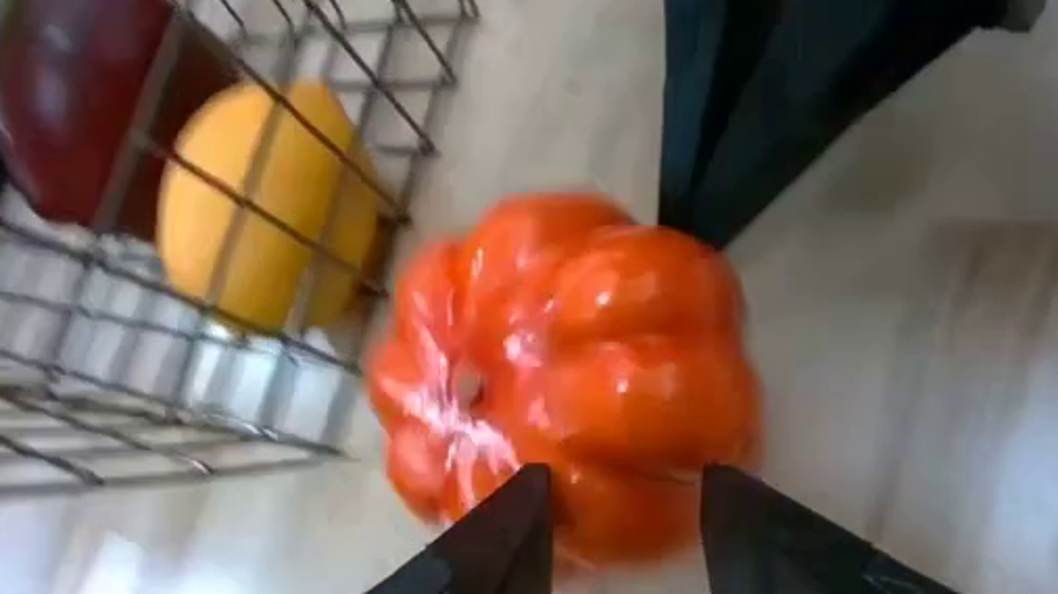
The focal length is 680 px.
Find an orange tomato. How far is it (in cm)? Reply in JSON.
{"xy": [558, 359], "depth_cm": 11.5}
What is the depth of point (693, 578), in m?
0.155
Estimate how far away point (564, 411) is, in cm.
11.1
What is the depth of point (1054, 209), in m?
0.143
